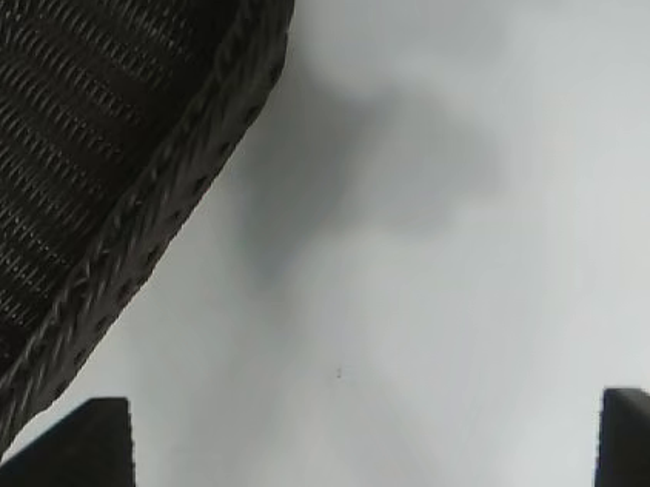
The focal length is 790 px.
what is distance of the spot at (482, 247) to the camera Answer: Roughly 33.5 cm from the viewpoint.
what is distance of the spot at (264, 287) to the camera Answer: Roughly 36.4 cm from the viewpoint.
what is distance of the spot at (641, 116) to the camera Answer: Roughly 31.7 cm from the viewpoint.
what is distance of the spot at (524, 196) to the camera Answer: Roughly 33.0 cm from the viewpoint.
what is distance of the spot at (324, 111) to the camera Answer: Roughly 35.7 cm from the viewpoint.
